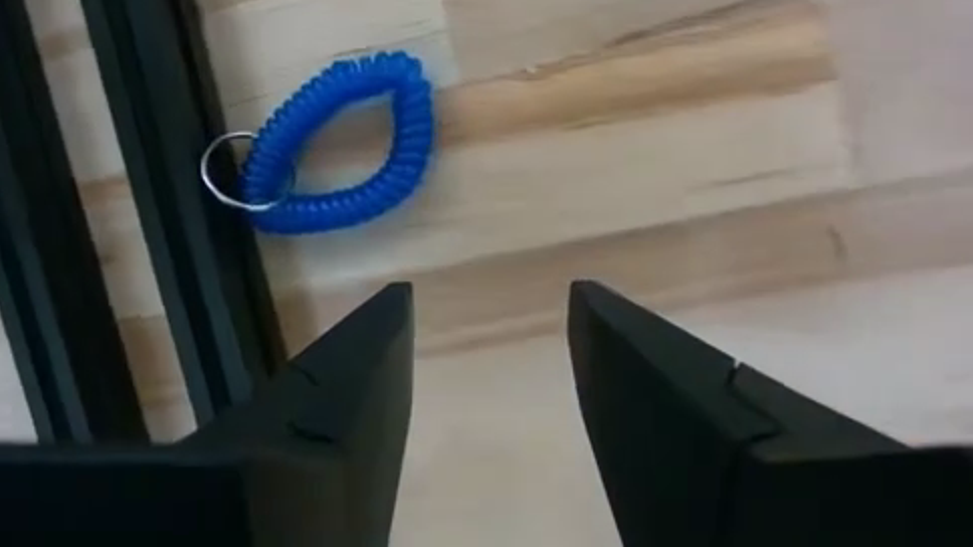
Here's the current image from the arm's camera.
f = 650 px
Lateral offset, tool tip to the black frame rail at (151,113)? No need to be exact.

From here, 8 cm to the left.

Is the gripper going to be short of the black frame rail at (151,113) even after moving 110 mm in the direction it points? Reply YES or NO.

NO

